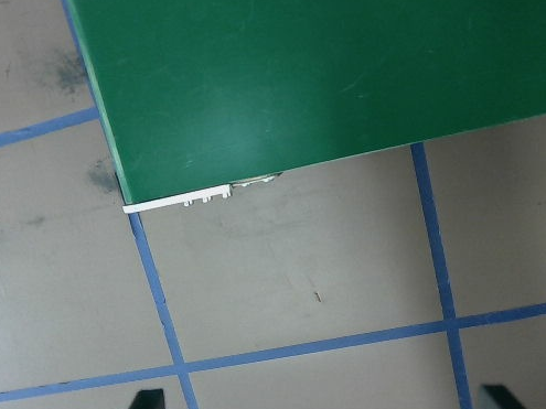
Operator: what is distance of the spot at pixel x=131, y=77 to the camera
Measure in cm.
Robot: 34.1 centimetres.
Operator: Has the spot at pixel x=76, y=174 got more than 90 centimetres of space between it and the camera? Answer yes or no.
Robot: No.
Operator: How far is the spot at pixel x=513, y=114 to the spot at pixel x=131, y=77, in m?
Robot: 0.244 metres.
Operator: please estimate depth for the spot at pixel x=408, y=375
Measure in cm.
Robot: 43.3 centimetres.
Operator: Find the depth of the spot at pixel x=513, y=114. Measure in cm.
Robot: 30.9 centimetres.
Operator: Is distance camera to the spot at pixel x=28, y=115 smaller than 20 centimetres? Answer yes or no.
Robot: No.
